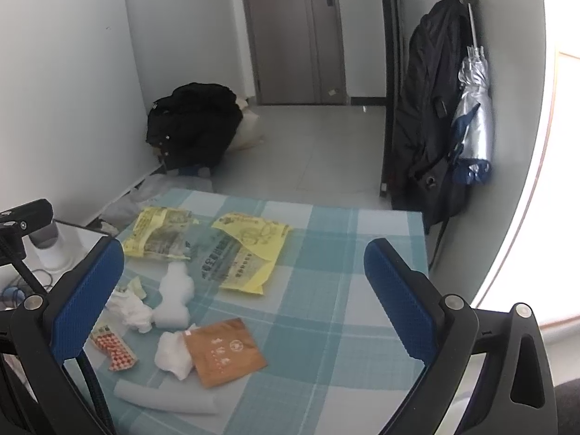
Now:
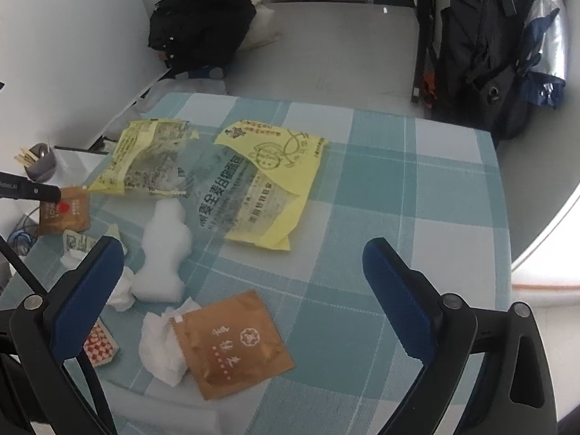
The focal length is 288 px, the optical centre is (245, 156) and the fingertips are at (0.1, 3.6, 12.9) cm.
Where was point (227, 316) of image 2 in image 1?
[221, 332]
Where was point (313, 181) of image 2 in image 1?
[279, 252]
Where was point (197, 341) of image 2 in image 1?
[200, 348]
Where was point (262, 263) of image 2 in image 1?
[245, 303]
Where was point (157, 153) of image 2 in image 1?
[168, 231]
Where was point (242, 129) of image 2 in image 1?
[231, 218]
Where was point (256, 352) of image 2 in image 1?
[241, 355]
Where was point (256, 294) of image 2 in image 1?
[241, 320]
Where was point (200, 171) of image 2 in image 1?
[202, 245]
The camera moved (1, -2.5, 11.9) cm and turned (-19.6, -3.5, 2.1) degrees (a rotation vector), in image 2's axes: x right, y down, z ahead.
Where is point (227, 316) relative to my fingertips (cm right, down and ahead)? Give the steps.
In image 1: (221, 332)
Lens distortion: too large to triangulate
Depth by eye ≈ 16.9 cm
Right of the camera ≈ -1.2 cm
Down from the camera ≈ 10.5 cm
Offset = (right, down, depth) - fingertips = (-1.2, 10.5, 16.9) - (0.1, 3.6, 12.9) = (-1.3, 6.9, 4.0) cm
Is that point where the fingertips would close? no
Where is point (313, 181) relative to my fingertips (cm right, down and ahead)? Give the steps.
In image 1: (279, 252)
Lens distortion: too large to triangulate
Depth by eye ≈ 23.8 cm
Right of the camera = (x - centre x) * depth / focal length = (313 - 245) * 23.8 / 288 = 5.6 cm
Down from the camera = (y - centre y) * depth / focal length = (181 - 156) * 23.8 / 288 = 2.1 cm
Offset = (right, down, depth) - fingertips = (5.6, 2.1, 23.8) - (0.1, 3.6, 12.9) = (5.5, -1.5, 10.9) cm
Is that point where the fingertips would close? no
